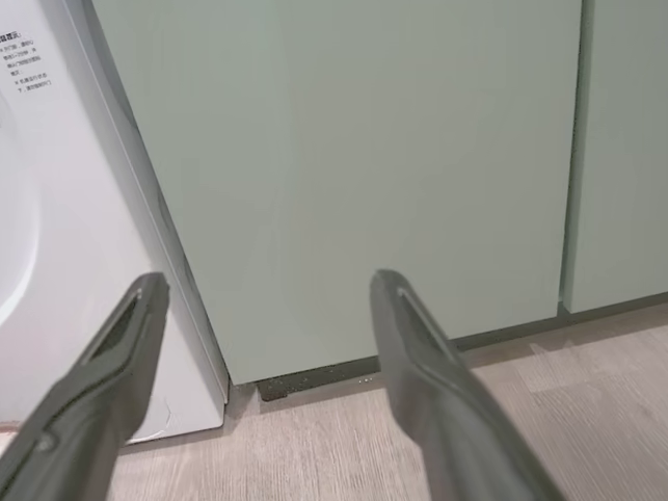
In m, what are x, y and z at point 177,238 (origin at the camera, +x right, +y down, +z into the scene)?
(-0.176, -0.013, 0.555)

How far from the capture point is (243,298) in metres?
0.585

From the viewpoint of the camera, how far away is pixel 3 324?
532 mm

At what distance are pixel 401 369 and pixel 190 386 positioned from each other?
0.599m

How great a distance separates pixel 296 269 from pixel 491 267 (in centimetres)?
23.2

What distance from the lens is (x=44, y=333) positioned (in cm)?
54.8

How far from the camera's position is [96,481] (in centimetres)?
6.8

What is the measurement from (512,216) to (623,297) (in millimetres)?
217

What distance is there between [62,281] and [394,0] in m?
0.432

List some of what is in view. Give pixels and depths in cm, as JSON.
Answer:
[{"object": "white washing machine", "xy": [47, 246], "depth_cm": 49.2}]

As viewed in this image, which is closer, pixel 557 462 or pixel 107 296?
pixel 107 296

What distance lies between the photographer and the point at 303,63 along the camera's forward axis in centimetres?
46.2

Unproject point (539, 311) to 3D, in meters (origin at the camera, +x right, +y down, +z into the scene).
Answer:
(0.258, 0.077, 0.676)

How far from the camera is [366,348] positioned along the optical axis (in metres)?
0.661

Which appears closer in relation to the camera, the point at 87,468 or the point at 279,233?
the point at 87,468

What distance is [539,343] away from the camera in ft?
2.538

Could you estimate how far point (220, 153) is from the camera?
490 mm

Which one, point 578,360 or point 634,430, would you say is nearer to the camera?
point 634,430
